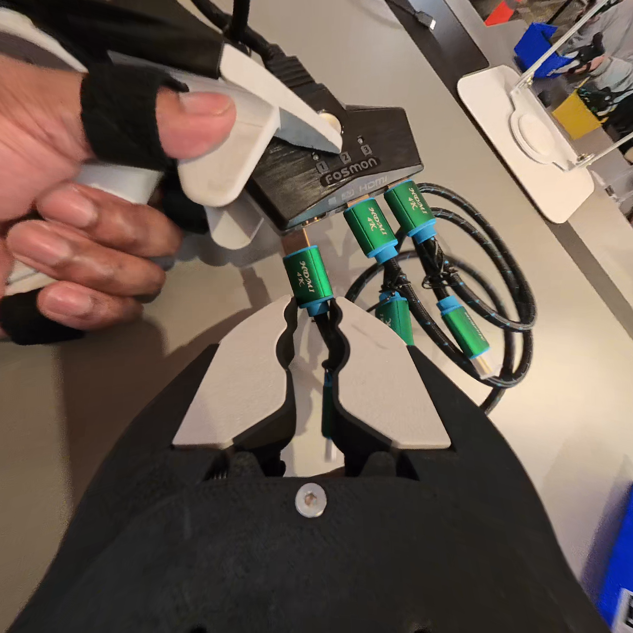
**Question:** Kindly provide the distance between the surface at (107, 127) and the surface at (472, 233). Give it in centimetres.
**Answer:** The distance is about 20.4 cm.

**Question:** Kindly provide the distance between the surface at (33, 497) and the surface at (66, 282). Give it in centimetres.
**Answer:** The distance is about 11.1 cm.

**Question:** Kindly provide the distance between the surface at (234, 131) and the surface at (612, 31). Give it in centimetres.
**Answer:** The distance is about 233.8 cm.

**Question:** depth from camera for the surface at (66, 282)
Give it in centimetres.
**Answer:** Roughly 10.4 cm.

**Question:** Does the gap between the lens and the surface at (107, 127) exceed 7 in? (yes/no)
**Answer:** No

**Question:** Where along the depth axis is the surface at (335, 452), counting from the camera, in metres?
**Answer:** Roughly 0.181 m.

